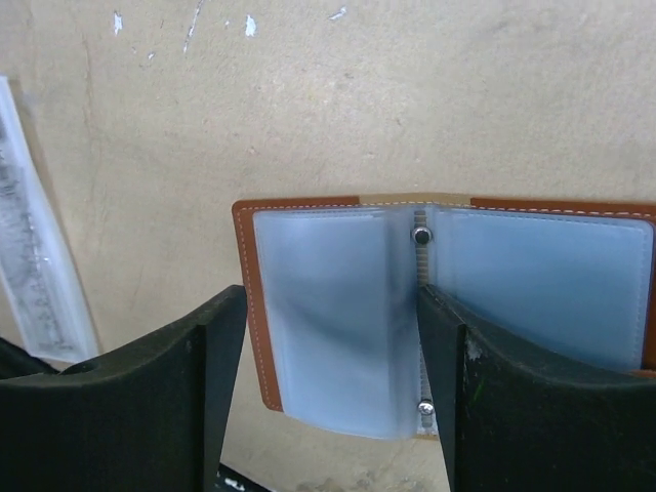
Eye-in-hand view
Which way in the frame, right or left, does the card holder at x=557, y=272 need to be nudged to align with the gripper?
Left
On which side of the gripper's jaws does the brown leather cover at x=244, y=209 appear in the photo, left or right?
Left
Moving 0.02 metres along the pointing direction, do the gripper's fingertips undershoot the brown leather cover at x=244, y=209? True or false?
True
